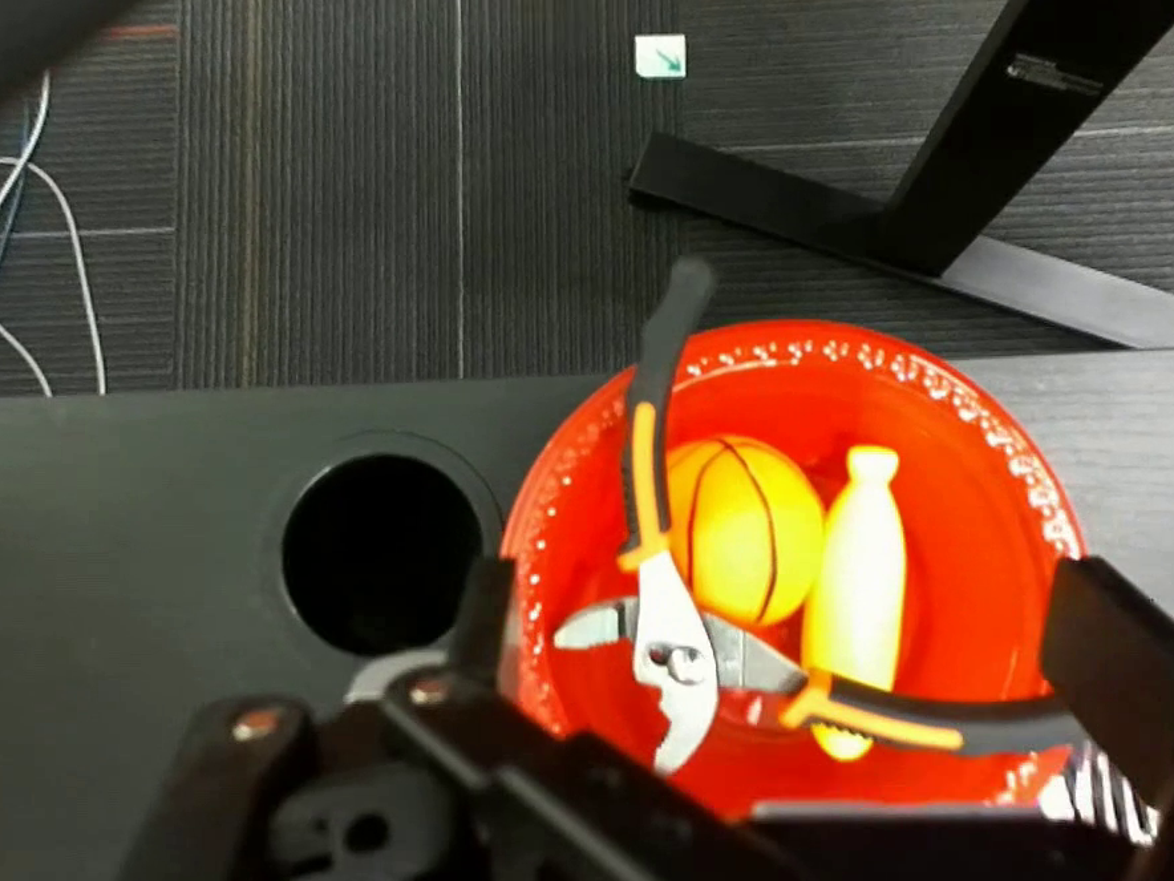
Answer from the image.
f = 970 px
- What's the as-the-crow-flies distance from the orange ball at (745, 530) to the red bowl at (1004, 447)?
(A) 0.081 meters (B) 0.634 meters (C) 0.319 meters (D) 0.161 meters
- A
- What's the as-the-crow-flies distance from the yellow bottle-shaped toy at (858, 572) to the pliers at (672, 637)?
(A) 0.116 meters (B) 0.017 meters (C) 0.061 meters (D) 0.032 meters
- C
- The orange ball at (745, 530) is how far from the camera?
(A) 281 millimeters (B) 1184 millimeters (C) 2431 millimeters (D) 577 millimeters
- A
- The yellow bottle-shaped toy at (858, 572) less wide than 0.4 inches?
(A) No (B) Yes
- A
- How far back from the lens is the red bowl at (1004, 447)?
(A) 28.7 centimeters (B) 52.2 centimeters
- A
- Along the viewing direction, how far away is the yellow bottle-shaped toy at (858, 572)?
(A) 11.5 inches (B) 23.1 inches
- A
